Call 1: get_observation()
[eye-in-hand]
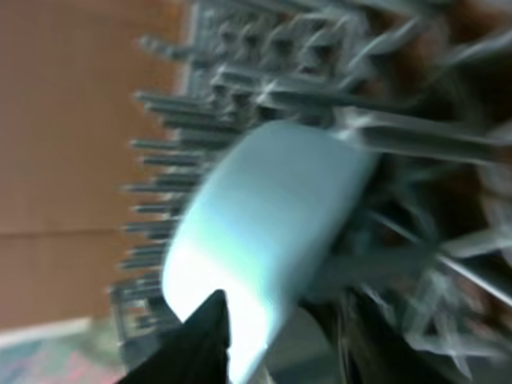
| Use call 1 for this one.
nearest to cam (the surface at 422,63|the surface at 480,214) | The surface at 480,214. |
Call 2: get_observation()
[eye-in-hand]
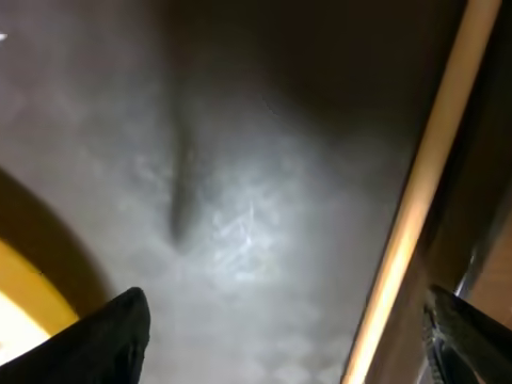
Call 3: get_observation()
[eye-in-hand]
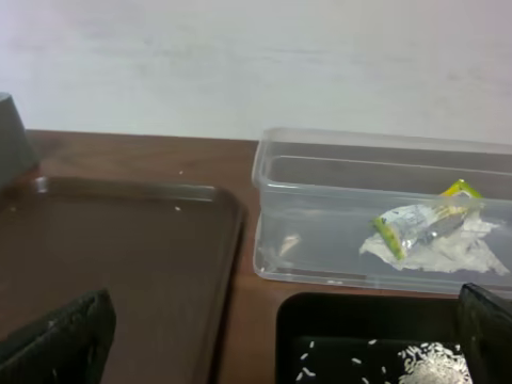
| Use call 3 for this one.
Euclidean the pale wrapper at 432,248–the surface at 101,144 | 0.525 m. |
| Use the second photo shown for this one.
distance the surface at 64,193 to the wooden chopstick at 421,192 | 0.106 m. |
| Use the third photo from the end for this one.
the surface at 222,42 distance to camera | 0.347 m. |
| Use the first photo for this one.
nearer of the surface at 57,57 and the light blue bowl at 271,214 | The light blue bowl at 271,214. |
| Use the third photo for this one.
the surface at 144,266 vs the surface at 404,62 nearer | The surface at 144,266. |
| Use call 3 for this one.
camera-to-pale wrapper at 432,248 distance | 0.332 m. |
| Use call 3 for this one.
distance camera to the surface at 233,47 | 0.533 m. |
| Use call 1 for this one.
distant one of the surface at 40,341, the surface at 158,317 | The surface at 40,341. |
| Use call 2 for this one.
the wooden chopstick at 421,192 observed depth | 0.098 m. |
